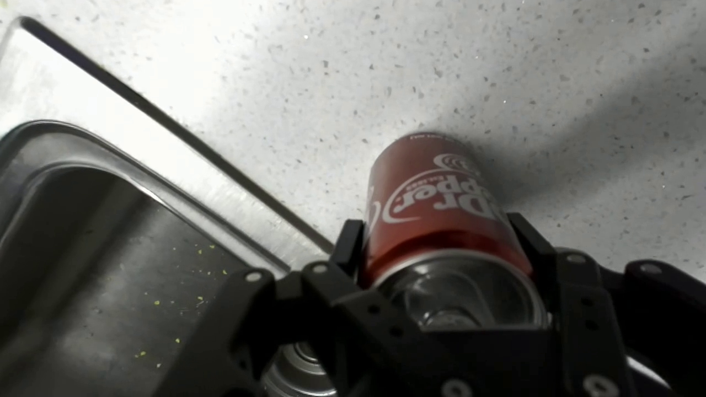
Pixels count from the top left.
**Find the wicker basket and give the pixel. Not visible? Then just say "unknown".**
unknown

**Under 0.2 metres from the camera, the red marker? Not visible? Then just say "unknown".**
unknown

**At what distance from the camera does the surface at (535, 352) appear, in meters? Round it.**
0.09

